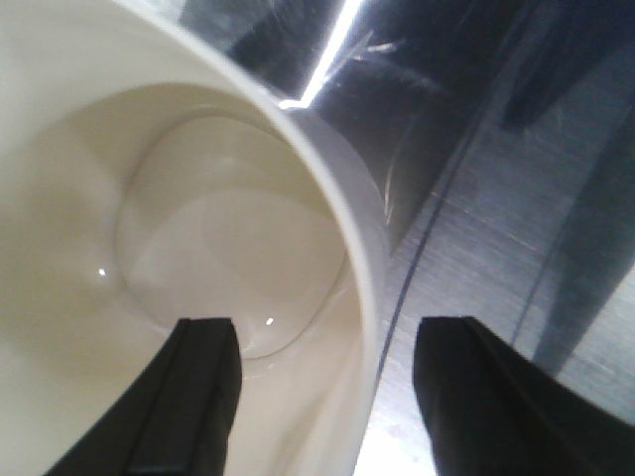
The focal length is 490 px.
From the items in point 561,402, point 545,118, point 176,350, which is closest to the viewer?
point 561,402

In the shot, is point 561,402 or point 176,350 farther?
point 176,350

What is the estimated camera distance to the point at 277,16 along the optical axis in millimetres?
172

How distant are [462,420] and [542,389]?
0.013 meters

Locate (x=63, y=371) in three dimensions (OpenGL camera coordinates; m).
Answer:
(-0.089, -0.052, -0.174)

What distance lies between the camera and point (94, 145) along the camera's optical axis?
0.556 ft

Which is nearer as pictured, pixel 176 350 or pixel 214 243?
pixel 176 350

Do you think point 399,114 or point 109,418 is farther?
point 399,114

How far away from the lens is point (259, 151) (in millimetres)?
180

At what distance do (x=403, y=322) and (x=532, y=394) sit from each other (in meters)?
0.103

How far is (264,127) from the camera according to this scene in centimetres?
17.3

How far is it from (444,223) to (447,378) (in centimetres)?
9.0

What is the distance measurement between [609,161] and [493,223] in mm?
39

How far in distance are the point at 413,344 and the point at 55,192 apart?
0.135m

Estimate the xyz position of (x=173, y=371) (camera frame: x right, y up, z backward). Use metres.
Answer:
(-0.026, -0.027, -0.089)

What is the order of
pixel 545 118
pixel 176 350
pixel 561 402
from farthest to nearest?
pixel 545 118
pixel 176 350
pixel 561 402

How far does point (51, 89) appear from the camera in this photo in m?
0.129

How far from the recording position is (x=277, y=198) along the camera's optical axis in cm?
17.5

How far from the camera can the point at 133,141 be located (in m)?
0.192

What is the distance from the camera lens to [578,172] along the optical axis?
15.9 centimetres

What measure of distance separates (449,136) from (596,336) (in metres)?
0.083

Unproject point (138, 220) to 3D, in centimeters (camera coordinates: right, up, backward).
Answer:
(-6.9, 0.1, -18.9)

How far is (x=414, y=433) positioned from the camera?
0.190 m
